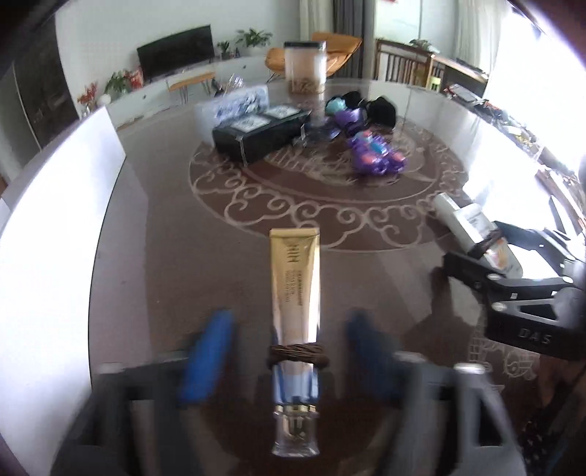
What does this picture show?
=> It shows a gripper's view of a shiny patterned table with a slim gold-topped tube in front and various small items farther back.
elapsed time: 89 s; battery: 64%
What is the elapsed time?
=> The elapsed time is 89 s.
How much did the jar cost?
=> The photo doesn't show what the jar cost, so I can't tell.
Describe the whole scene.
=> A glossy dark table with an ornate circular pattern holds a slim tube with a gold top and a dark band around it, with a dark box, purple items and a jar farther back. Blurry gripper fingers show at the bottom, and another black gripper device is at the right, by a white object. Behind the table are a dark screen, some plants and wooden furniture in a bright room.
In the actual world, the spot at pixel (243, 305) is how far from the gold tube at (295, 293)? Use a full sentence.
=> Measured point to point, the spot at pixel (243, 305) and the gold tube at (295, 293) are 4.7 centimetres apart.
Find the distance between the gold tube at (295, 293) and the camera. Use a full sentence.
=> The photo places the gold tube at (295, 293) at a depth of 9.9 centimetres.
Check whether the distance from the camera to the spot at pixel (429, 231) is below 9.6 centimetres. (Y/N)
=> N
